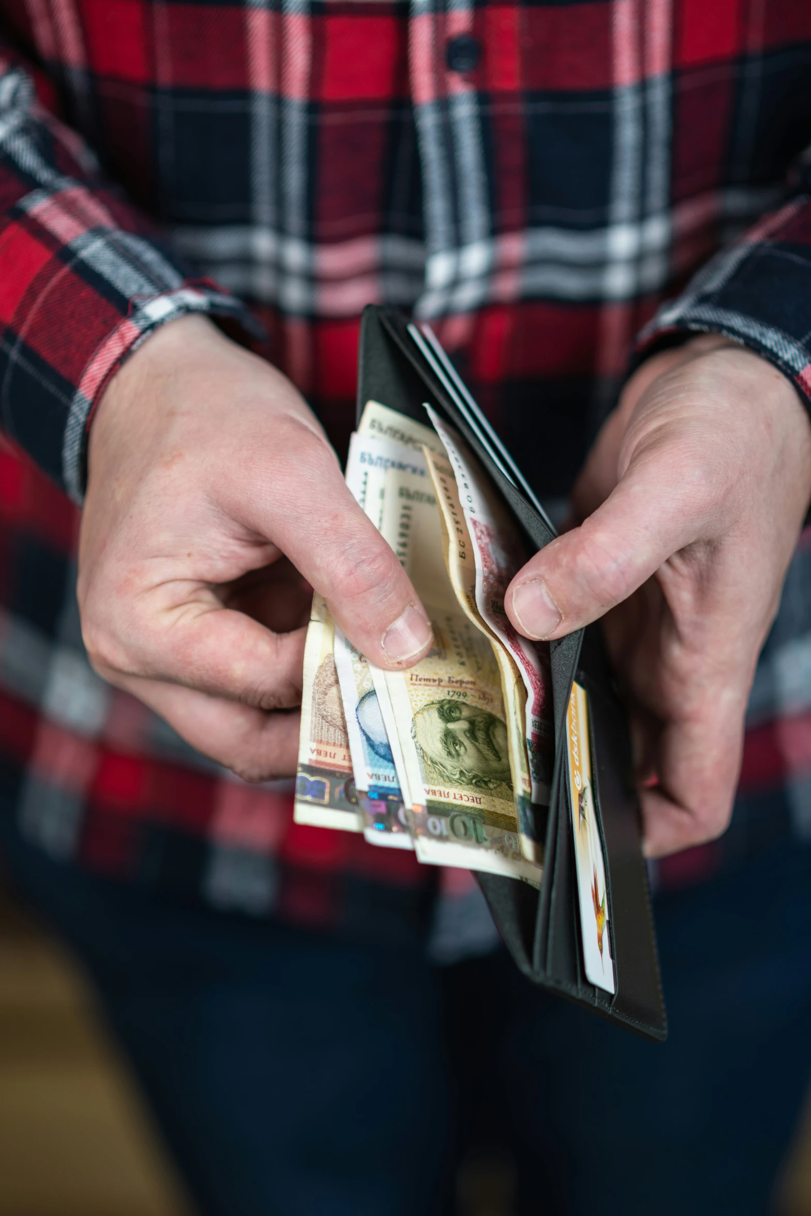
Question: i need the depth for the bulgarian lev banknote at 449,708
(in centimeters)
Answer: It's roughly 34.4 cm from the lens.

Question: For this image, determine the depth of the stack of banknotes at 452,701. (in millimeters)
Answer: Roughly 345 mm from the viewpoint.

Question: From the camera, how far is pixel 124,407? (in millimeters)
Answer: I'd estimate 334 mm.

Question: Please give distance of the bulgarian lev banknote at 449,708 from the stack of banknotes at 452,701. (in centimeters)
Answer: Straight line: 0.2 cm.

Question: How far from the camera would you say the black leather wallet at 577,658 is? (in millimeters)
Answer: 307 mm.

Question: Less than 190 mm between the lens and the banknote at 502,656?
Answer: No.

